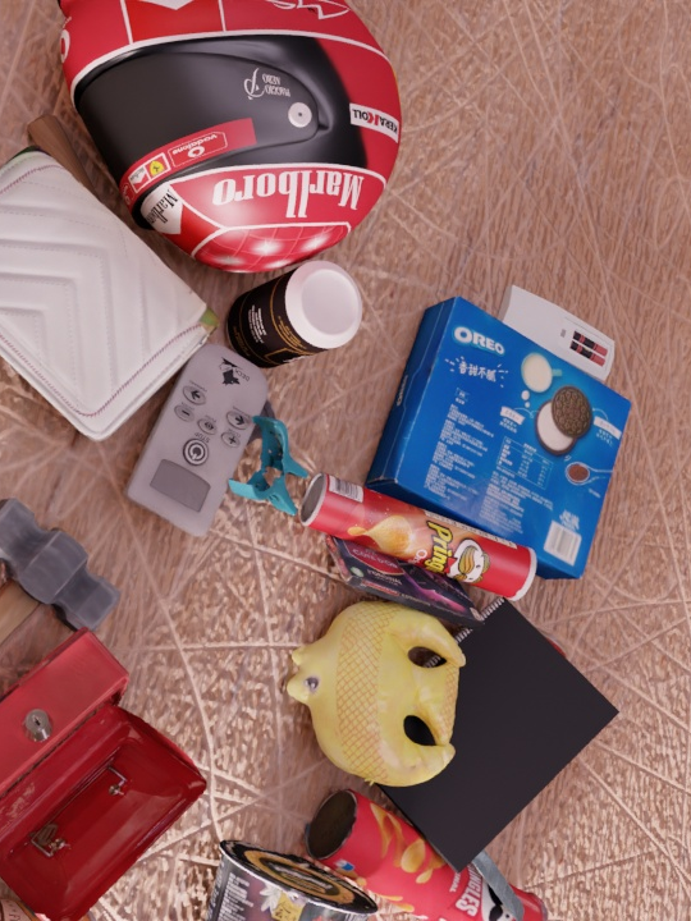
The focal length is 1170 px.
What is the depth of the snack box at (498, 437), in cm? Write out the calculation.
Edge pixels: (398, 384), (607, 491)
Actual span across the line of sight: about 22.7 cm
Span in the image = sqrt((607 - 398)^2 + (491 - 384)^2) = 235 px
Depth = focal length * actual span / span in the image = 1170 * 22.7 / 235 = 113.0 cm
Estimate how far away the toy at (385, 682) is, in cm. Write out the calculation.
Edge pixels: (378, 600), (378, 785)
Actual span across the line of sight: about 16.1 cm
Span in the image = 785 - 600 = 185 px
Depth = focal length * actual span / span in the image = 1170 * 16.1 / 185 = 101.8 cm
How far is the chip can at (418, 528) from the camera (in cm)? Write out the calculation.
Edge pixels: (303, 496), (534, 577)
Actual span across the line of sight: about 22.1 cm
Span in the image = sqrt((534 - 303)^2 + (577 - 496)^2) = 245 px
Depth = focal length * actual span / span in the image = 1170 * 22.1 / 245 = 105.5 cm
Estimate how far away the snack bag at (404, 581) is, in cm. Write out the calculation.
Edge pixels: (331, 557), (483, 616)
Actual span across the line of sight: about 14.8 cm
Span in the image = sqrt((483 - 331)^2 + (616 - 557)^2) = 163 px
Depth = focal length * actual span / span in the image = 1170 * 14.8 / 163 = 106.2 cm
